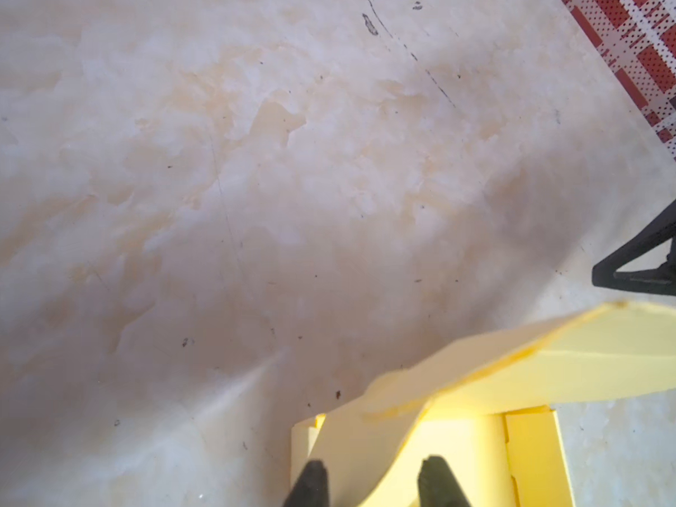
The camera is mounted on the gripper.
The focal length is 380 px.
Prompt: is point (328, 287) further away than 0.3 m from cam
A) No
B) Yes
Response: A)

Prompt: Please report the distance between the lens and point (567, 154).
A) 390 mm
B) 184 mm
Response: A)

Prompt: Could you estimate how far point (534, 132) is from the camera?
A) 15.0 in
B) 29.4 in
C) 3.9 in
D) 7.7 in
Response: A)

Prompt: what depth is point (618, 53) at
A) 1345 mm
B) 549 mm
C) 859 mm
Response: B)

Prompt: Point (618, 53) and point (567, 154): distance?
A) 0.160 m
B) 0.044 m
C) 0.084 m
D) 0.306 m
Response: D)

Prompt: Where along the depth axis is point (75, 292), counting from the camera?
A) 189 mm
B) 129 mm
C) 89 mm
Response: A)

